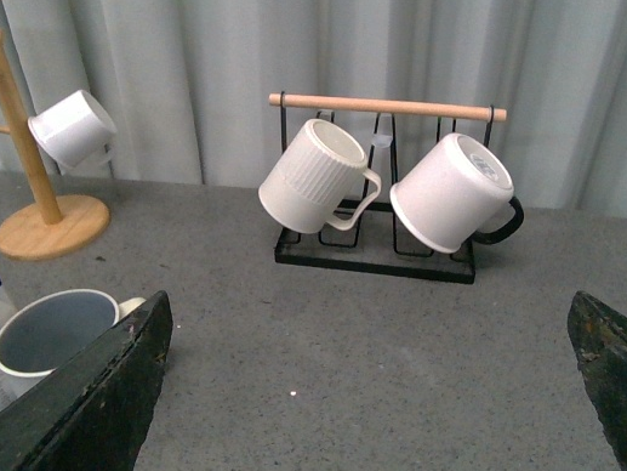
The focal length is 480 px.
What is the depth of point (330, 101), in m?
0.52
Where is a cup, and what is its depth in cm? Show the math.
Pixel: (321, 164)
Edges: (290, 229), (354, 141)
Span in the image = √((354 − 290)² + (229 − 141)²) = 109 px
Real span ≈ 11.5 cm
Depth = focal length × real span / span in the image = 480 × 11.5 / 109 = 50.6 cm
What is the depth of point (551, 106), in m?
0.62
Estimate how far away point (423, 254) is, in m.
0.56
